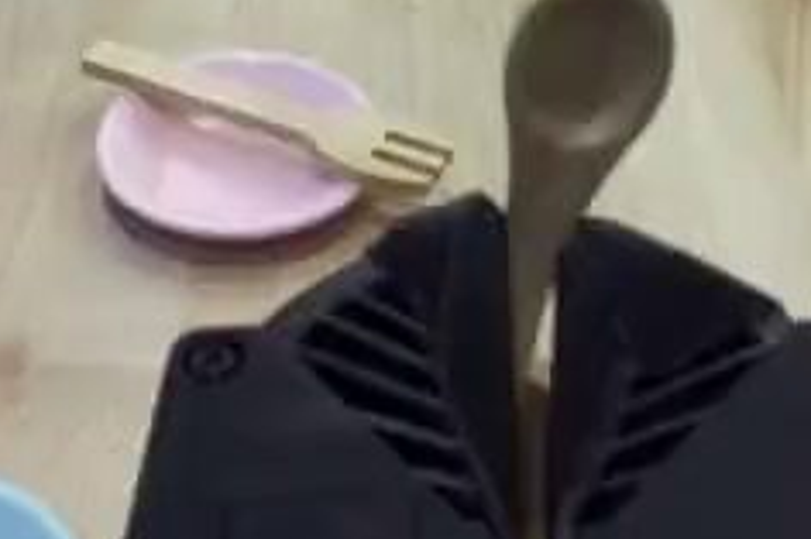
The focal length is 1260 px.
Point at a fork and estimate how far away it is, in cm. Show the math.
Position in the image: (383, 152)
Edges: (88, 54), (440, 171)
Size in the image = sqrt((440 - 88)^2 + (171 - 54)^2) = 371 px
Physical size ≈ 11.0 cm
Depth = focal length * physical size / size in the image = 1260 * 11.0 / 371 = 37.4 cm
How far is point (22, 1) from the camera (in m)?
0.409
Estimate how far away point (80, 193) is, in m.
0.348
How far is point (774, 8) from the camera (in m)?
0.455
